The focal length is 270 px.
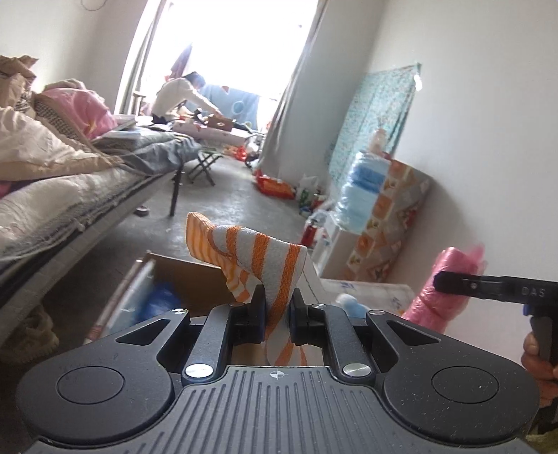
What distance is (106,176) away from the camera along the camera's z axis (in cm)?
62.7

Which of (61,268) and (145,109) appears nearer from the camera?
(61,268)

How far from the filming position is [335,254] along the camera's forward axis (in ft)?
4.380

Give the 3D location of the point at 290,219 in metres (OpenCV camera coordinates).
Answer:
(0.090, -0.059, 2.160)

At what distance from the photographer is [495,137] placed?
66.7 centimetres

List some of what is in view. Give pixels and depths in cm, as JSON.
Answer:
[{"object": "person", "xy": [178, 96], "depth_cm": 237.9}, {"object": "cardboard box", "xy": [185, 277], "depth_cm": 43.9}, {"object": "pink roll", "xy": [445, 295], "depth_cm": 20.1}, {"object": "blue packet", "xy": [164, 299], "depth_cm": 38.4}]

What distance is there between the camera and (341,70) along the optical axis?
7.667ft

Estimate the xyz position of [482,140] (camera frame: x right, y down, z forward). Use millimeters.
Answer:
(749, -322, 739)

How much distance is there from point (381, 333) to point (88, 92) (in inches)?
45.56

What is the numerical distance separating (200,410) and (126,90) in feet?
11.130

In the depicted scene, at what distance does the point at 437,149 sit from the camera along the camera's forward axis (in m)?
1.015

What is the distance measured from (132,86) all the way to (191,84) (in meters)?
0.766

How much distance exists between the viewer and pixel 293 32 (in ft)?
10.067

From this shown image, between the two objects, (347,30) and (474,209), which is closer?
(474,209)

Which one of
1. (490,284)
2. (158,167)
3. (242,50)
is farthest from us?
(242,50)

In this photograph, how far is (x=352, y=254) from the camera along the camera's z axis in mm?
1196

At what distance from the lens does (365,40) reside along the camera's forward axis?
2.189 metres

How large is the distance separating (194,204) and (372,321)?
6.260 feet
